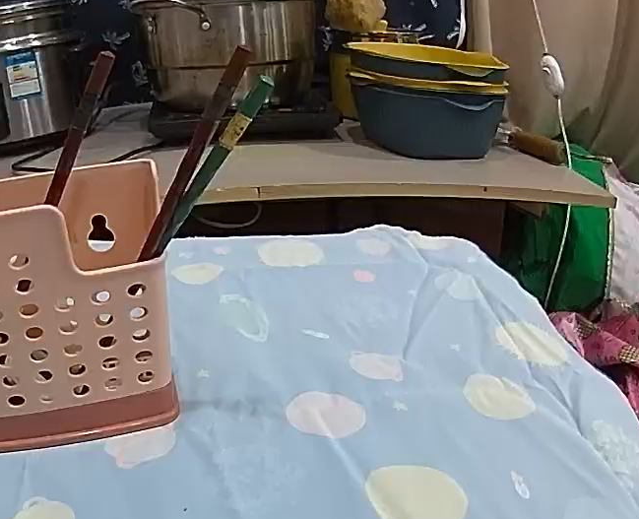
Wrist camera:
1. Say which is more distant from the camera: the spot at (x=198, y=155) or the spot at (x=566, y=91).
The spot at (x=566, y=91).
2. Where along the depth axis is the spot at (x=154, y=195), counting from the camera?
13.1 inches.
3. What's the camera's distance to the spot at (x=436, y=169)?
31.3 inches.
